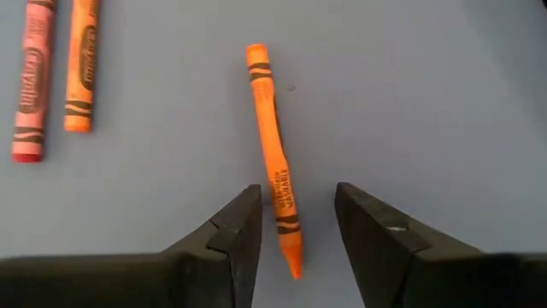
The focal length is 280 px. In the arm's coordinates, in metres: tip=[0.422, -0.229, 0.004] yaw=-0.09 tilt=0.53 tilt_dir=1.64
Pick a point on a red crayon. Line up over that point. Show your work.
Red crayon: at (27, 145)
Where the gripper would land: (298, 201)
Offset right in the image ≈ -0.112 m
Offset up in the image ≈ 0.022 m
Image right, in the arm's axes = (cos(yaw), sin(yaw)) = (cos(-0.09), sin(-0.09)) = (0.996, -0.090)
Image up, in the arm's axes = (-sin(yaw), cos(yaw)) = (0.090, 0.996)
Move = offset right · image right + offset up · image up = -0.112 · (0.996, -0.090) + 0.022 · (0.090, 0.996) = (-0.110, 0.032) m
Target = tip + move = (0.422, -0.229) + (-0.110, 0.032) = (0.312, -0.197) m
Length of the move = √((-0.110)² + 0.032²) = 0.115 m
Lined up before moving (within 0.02 m)? 0.115 ≥ 0.02, so no
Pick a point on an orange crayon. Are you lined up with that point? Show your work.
Orange crayon: at (289, 232)
Where the gripper would land: (298, 201)
Offset right in the image ≈ -0.003 m
Offset up in the image ≈ -0.011 m
Image right, in the arm's axes = (cos(yaw), sin(yaw)) = (cos(-0.09), sin(-0.09)) = (0.996, -0.090)
Image up, in the arm's axes = (-sin(yaw), cos(yaw)) = (0.090, 0.996)
Move = offset right · image right + offset up · image up = -0.003 · (0.996, -0.090) + (-0.011) · (0.090, 0.996) = (-0.004, -0.011) m
Target = tip + move = (0.422, -0.229) + (-0.004, -0.011) = (0.418, -0.240) m
Length of the move = √((-0.004)² + (-0.011)²) = 0.012 m
Lined up (within 0.02 m)? 0.012 < 0.02, so yes
